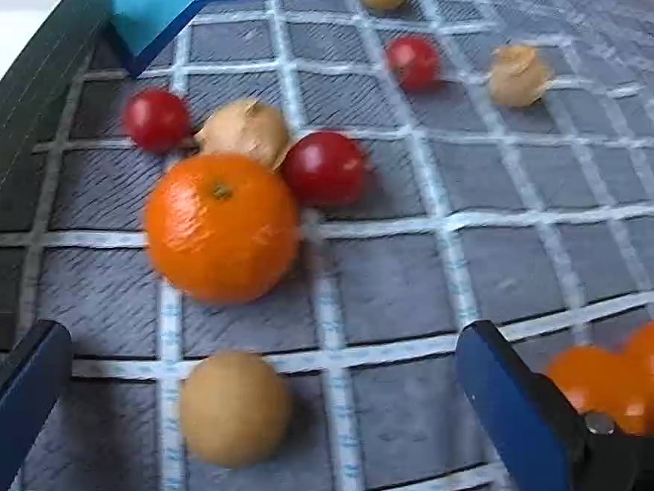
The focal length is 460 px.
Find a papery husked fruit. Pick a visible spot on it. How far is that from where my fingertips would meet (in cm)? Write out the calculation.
Where the fingertips would meet: at (262, 314), depth: about 13.1 cm
Papery husked fruit: at (246, 131), depth: about 12.8 cm
Ahead = object depth - fingertip depth = 12.8 - 13.1 = -0.3 cm
Right of the fingertips: about -0.4 cm
Down from the fingertips: about -5.3 cm
Distance = sqrt(ahead^2 + right^2 + down^2) = sqrt((-0.3)^2 + (-0.4)^2 + (-5.3)^2) = 5.3 cm
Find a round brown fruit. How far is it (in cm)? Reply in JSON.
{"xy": [235, 407], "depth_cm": 8.6}
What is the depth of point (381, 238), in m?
0.134
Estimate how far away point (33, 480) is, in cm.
8.7
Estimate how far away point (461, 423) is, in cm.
10.2
